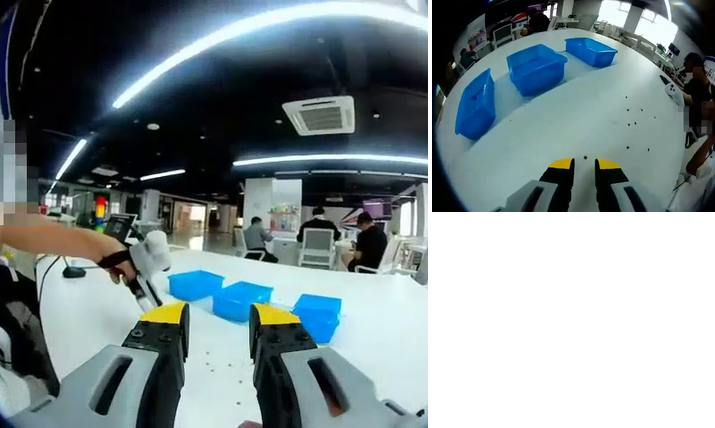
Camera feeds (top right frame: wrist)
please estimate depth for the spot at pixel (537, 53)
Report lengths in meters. 0.270 m
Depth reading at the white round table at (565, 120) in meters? 0.162 m
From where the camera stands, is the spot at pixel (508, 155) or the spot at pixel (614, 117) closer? The spot at pixel (508, 155)
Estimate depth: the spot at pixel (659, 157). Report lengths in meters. 0.119 m
